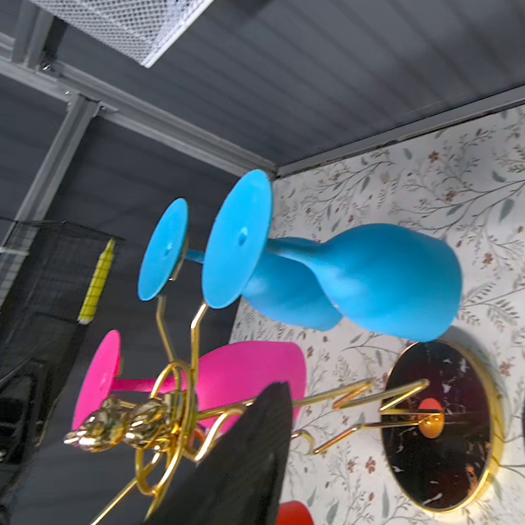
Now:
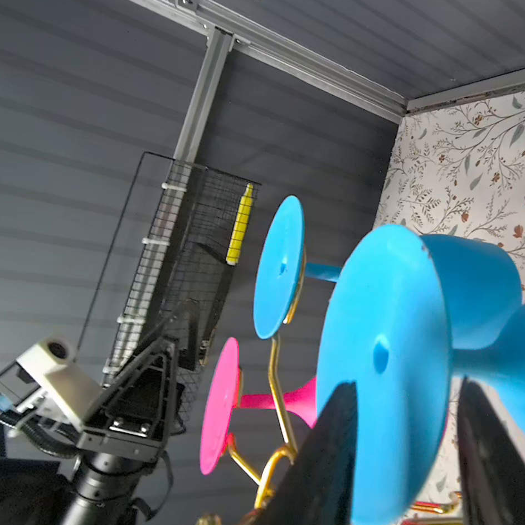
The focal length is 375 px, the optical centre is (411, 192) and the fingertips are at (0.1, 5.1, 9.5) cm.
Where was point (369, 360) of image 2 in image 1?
[239, 247]
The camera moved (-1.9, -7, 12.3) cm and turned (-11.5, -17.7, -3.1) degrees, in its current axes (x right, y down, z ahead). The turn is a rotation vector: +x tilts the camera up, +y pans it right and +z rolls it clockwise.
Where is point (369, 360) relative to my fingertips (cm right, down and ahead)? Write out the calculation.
In image 1: (239, 247)
Lens distortion: small
Without the rotation = (239, 247) rotated by (11.5, 17.7, 3.1) degrees = (366, 164)
Disparity in y = 164 - 360 = -196 px
Pixels from centre = 164 - 192 = -28 px
Depth = (focal length × move down - pixels from centre × move ahead) / disparity = (375 × (-7) - (-28) × 12.3) / (-196) = (-2625 - (-344.4)) / (-196) = -2280.6 / (-196) = 11.6 cm
Right of the camera ≈ -1.3 cm
Down from the camera ≈ 4.8 cm
Offset = (right, down, depth) - fingertips = (-1.3, 4.8, 11.6) - (0.1, 5.1, 9.5) = (-1.4, -0.3, 2.1) cm
Is that point where the fingertips would close? no
